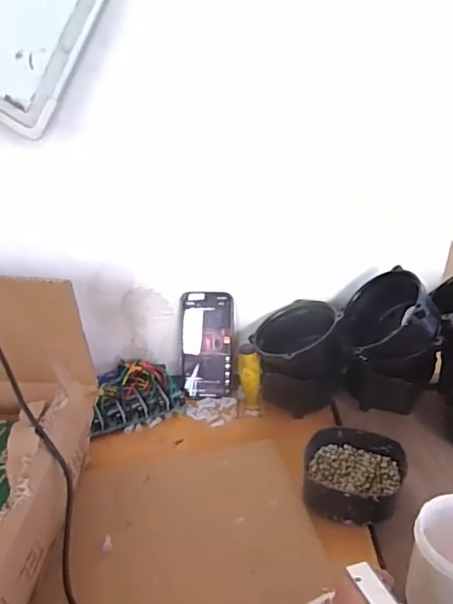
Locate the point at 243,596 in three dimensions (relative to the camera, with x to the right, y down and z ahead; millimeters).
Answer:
(16, 290, 468)

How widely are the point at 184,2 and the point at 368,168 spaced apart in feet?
1.04

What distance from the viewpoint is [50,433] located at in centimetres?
50.5

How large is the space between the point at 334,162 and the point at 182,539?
559 millimetres

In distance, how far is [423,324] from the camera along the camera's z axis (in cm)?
66.8

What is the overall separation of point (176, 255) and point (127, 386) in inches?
8.44

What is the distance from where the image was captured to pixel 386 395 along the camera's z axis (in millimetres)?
704

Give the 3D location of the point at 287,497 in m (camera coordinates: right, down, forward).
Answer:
(0.074, 0.237, 0.589)

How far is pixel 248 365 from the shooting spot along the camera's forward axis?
2.425ft

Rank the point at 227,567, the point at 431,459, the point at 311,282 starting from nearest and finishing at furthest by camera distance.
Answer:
the point at 227,567, the point at 431,459, the point at 311,282

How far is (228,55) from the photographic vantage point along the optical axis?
2.342ft

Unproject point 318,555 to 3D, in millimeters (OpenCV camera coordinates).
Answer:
(98, 270, 508)

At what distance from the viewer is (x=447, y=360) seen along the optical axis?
30.58 inches

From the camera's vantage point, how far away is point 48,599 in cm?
46.2

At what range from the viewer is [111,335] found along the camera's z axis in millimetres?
836

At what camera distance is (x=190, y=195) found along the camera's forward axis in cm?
77.8

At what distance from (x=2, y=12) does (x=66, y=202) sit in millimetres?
222

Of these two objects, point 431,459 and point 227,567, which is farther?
point 431,459

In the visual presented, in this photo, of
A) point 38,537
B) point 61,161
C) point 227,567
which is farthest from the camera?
point 61,161

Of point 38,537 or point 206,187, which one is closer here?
point 38,537

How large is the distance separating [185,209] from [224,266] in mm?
101

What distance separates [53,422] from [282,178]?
477 mm

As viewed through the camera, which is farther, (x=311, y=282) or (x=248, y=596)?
(x=311, y=282)
